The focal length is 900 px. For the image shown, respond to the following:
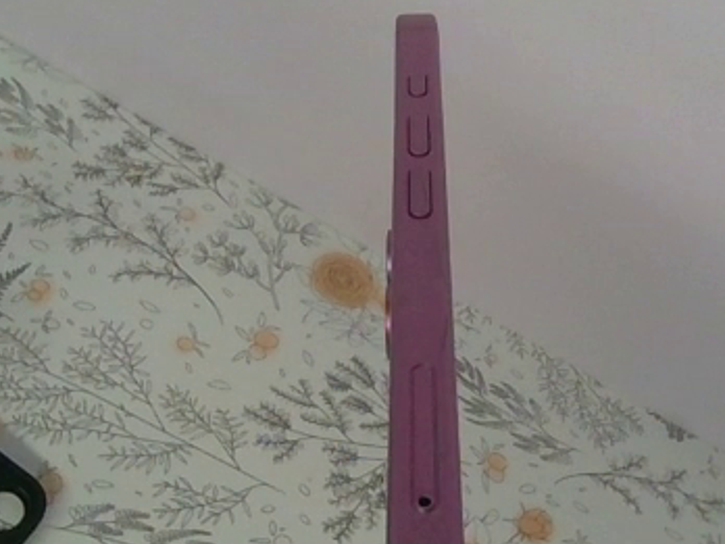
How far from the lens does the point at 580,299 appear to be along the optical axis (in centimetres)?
49.8

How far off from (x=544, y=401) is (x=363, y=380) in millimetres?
107

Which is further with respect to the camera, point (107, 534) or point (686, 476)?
point (686, 476)

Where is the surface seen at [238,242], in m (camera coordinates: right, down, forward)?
(-0.070, -0.016, 0.519)

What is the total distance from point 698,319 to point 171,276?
285mm

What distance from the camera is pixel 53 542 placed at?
0.385 metres

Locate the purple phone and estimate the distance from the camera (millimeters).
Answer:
[419,311], 108 millimeters

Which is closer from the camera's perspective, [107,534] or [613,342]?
[107,534]

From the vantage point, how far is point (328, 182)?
0.528 m

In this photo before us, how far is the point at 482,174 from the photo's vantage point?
474 millimetres

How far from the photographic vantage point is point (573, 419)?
0.503 metres

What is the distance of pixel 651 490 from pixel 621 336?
0.287 feet

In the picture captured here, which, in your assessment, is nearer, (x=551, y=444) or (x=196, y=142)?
(x=551, y=444)

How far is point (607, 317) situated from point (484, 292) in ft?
0.241

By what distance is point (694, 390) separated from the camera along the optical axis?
0.503 m

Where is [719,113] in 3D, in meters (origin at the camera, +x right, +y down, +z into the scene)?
(0.161, -0.071, 0.394)

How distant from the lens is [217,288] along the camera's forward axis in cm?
49.3

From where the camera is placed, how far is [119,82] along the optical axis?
1.811 feet
